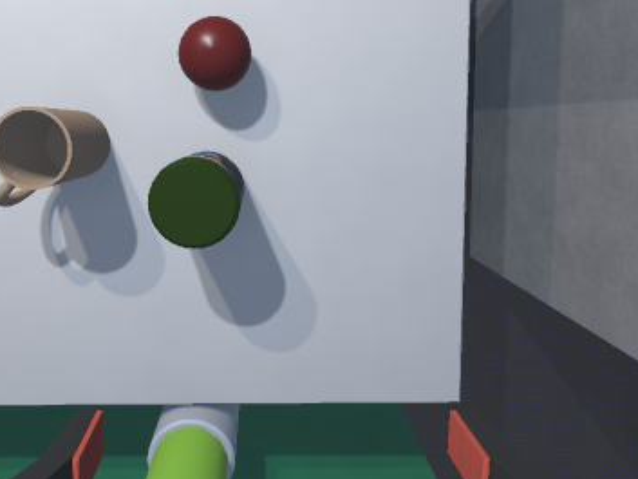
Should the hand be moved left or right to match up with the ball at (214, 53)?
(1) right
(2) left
(2)
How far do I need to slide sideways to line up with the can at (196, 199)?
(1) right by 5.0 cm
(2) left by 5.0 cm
(2)
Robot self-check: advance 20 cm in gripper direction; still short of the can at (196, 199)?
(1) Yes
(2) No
(1)
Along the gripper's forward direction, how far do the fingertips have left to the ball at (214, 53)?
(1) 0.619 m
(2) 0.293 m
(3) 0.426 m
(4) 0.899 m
(2)
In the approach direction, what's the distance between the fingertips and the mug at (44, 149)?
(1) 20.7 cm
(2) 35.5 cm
(2)
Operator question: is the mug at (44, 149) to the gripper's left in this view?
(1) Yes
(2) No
(1)
